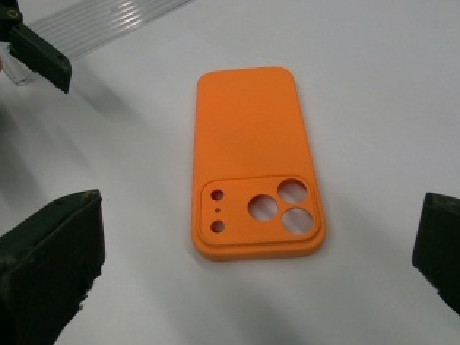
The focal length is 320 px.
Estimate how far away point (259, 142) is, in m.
0.207
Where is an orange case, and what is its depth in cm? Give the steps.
Pixel: (253, 165)
Endpoints: (193, 167), (311, 160)
Span in the image = √((311 − 193)² + (167 − 160)²) = 118 px
Actual span ≈ 7.3 cm
Distance from the camera = focal length × actual span ÷ span in the image = 320 × 7.3 ÷ 118 = 19.8 cm
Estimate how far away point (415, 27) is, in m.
0.281
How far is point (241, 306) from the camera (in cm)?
16.4
